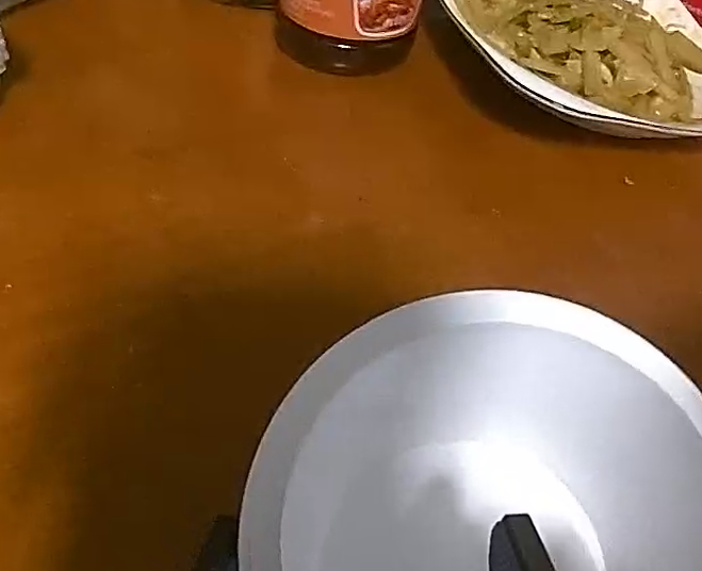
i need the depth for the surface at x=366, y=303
8.0 in
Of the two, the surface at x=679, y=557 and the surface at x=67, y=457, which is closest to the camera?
the surface at x=679, y=557
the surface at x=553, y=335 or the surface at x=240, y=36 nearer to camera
the surface at x=553, y=335
